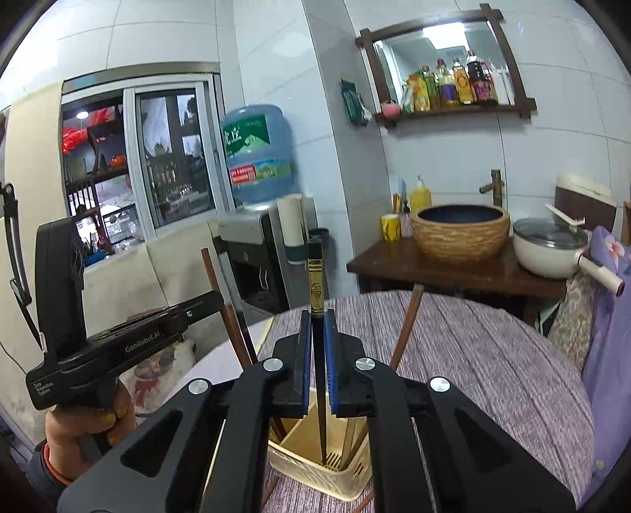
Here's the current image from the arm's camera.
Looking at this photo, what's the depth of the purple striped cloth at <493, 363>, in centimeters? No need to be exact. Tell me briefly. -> Maybe 31 centimetres.
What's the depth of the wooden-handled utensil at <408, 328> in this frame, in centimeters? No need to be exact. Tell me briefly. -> Looks like 15 centimetres.
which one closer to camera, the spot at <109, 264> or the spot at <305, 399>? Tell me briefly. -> The spot at <305, 399> is in front.
